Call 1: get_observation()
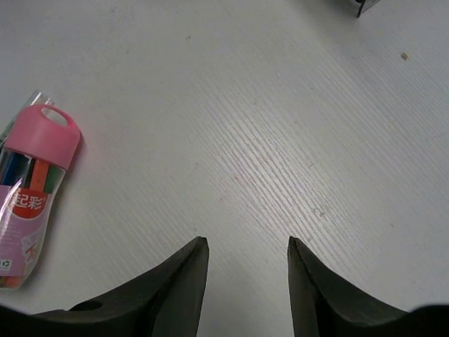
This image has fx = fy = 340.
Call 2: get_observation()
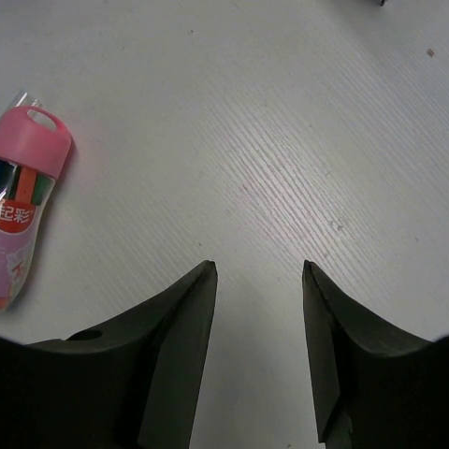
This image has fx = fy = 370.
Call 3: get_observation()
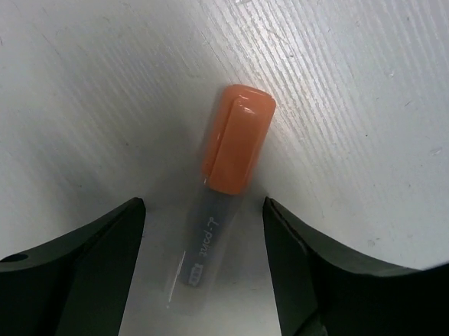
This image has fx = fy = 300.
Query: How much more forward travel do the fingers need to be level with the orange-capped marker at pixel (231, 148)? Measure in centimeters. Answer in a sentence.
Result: The orange-capped marker at pixel (231, 148) lies ahead of the gripper tips, along the gripper axis, by 0.8 centimetres.
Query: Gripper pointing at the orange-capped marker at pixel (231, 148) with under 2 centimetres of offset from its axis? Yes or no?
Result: no
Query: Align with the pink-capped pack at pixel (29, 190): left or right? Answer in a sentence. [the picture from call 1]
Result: Measured against the claw, the pink-capped pack at pixel (29, 190) lies left.
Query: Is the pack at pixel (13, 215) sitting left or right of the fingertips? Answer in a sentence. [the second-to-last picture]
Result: For alignment with the pack at pixel (13, 215), the direction of travel is left.
